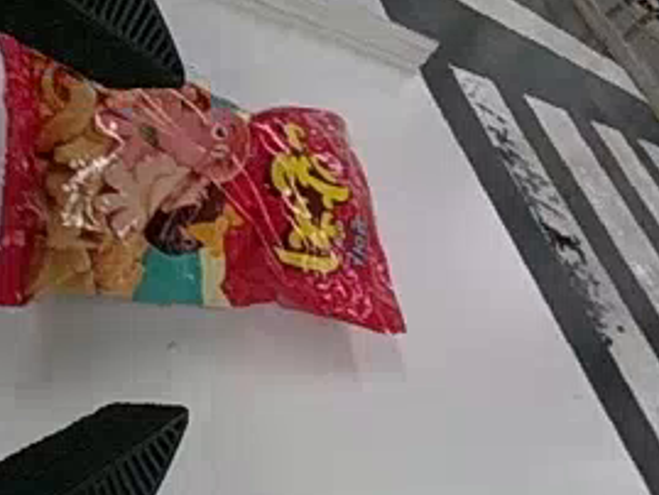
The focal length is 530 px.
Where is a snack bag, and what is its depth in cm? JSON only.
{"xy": [184, 202], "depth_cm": 26.5}
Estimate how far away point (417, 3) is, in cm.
307.9
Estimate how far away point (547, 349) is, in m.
0.505
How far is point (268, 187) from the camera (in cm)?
30.1
